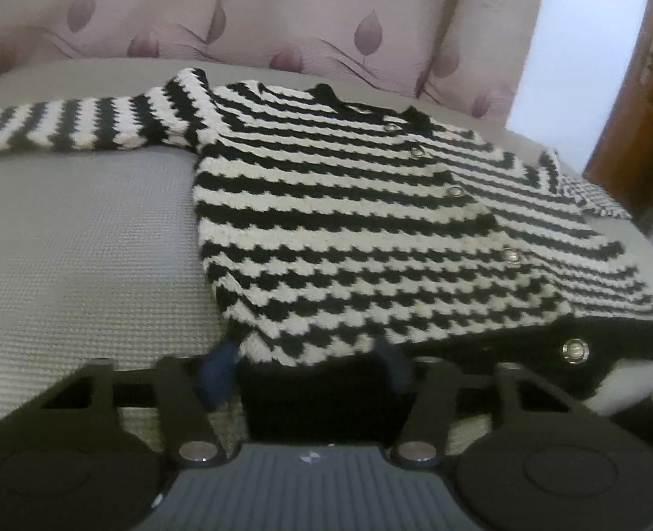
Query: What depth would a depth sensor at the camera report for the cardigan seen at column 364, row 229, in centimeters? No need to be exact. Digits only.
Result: 25
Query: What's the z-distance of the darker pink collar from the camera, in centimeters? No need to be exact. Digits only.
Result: No darker pink collar in this image.
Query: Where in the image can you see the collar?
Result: column 329, row 94
